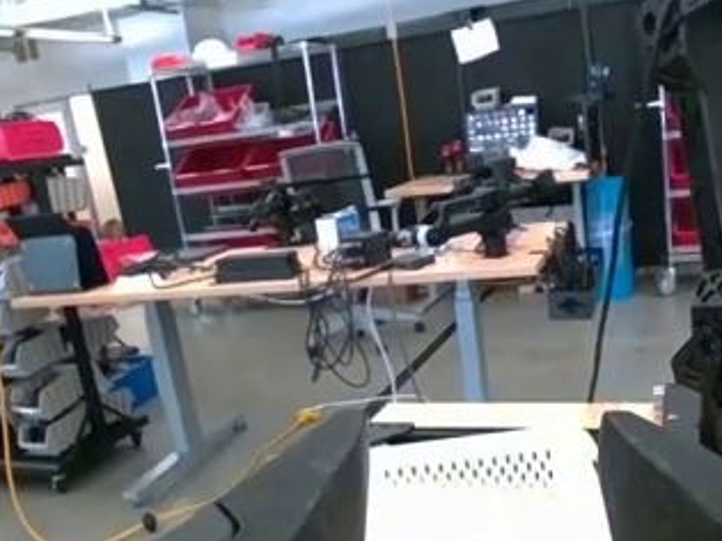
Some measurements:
> I'd like to know the distance between the spot at pixel (652, 383) and the spot at pixel (558, 317).
(1) 1.86 metres (2) 1.04 metres (3) 0.58 metres
2
> Depth to the spot at pixel (558, 317), please.
(1) 1.23 metres (2) 2.12 metres
2
> Compute the depth of the spot at pixel (503, 97) in camera coordinates.
(1) 1.91 metres (2) 3.00 metres (3) 4.72 metres
3
